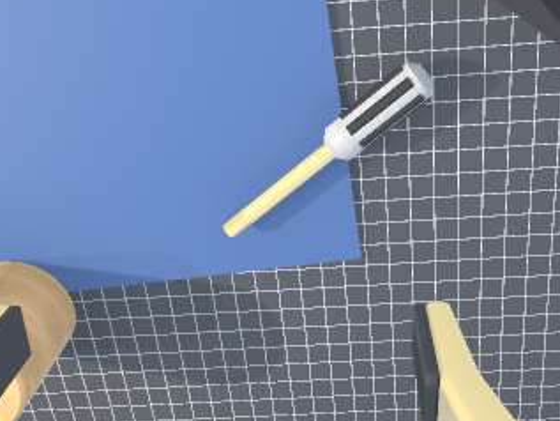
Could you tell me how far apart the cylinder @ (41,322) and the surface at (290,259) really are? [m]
approx. 0.094 m
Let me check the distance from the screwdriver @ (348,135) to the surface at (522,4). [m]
approx. 0.111 m
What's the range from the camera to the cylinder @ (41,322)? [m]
approx. 0.268 m
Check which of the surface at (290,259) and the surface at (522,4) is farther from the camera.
the surface at (290,259)
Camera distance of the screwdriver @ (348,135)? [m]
approx. 0.243 m
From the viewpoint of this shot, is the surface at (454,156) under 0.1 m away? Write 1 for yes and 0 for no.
0
